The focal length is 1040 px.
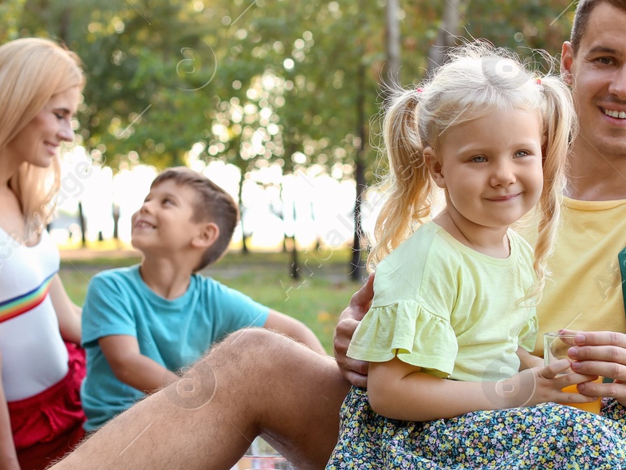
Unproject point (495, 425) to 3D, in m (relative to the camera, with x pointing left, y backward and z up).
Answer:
(-0.42, -2.39, -0.44)

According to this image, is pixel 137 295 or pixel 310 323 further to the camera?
pixel 310 323

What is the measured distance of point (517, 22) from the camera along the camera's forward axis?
44.1 feet

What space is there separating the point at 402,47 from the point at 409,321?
12.0 metres

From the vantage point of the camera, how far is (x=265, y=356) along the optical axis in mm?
2732

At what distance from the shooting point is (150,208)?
4000 mm

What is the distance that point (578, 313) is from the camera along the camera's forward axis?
2.78 metres

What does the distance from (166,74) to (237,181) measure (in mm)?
2917

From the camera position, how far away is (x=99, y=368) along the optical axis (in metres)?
3.81

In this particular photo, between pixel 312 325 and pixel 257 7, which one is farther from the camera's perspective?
pixel 257 7

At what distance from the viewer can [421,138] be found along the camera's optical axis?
8.85 feet

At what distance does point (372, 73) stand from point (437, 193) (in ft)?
39.5

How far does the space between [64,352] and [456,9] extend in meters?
5.25

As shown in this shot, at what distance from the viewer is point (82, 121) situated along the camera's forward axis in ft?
81.1

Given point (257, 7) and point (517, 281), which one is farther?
point (257, 7)

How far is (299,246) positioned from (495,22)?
12817 millimetres

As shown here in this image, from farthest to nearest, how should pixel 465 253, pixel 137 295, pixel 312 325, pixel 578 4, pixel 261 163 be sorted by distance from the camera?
pixel 261 163
pixel 312 325
pixel 137 295
pixel 578 4
pixel 465 253

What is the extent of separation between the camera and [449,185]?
2.55m

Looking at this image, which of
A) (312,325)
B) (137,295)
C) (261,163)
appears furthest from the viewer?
(261,163)

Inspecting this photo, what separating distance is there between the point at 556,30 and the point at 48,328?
10.4 m

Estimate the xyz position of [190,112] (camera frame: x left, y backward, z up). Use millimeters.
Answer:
(2171, -18628, 2192)

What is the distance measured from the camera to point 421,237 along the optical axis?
2.52 m

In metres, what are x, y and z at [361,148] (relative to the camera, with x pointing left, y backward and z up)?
(-0.72, -15.25, 1.27)
